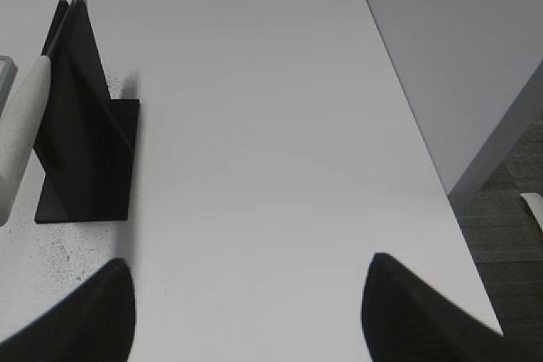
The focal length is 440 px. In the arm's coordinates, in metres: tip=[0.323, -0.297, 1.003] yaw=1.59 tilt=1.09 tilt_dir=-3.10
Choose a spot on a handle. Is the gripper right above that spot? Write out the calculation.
Handle: at (14, 143)
Where the gripper would land: below the image
Offset right in the image ~ -0.135 m
Offset up in the image ~ 0.130 m
Image right, in the arm's axes = (cos(yaw), sin(yaw)) = (cos(1.59), sin(1.59)) = (-0.019, 1.000)
Image up, in the arm's axes = (-sin(yaw), cos(yaw)) = (-1.000, -0.019)
Move = offset right * image right + offset up * image up = -0.135 * (-0.019, 1.000) + 0.130 * (-1.000, -0.019) = (-0.127, -0.137) m
New position = tip + move = (0.323, -0.297) + (-0.127, -0.137) = (0.196, -0.434) m
Distance to move = sqrt((-0.127)**2 + (-0.137)**2) = 0.187 m
Lined up (within 0.02 m)? 0.187 >= 0.02, so no
